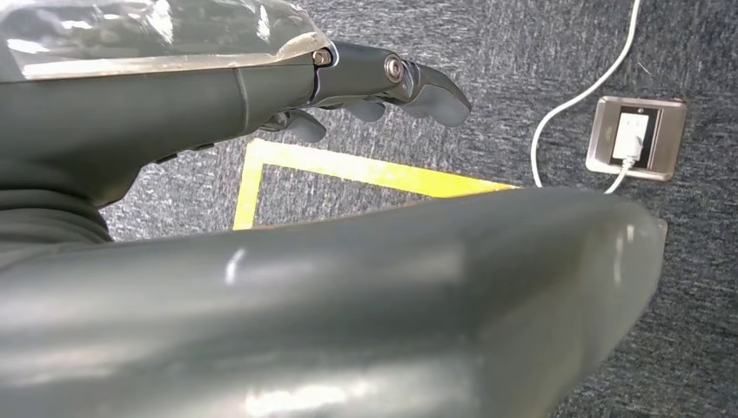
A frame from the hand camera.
Compute the depth of the spot at (x=636, y=358) in camera coordinates. (Unit: millimetres)

430 millimetres

need distance the spot at (x=686, y=200) to the spot at (x=676, y=363)
(Unit: millimetres)

185 millimetres

How far is the spot at (x=624, y=109) from the spot at (x=472, y=146), in millimetres?

174 millimetres

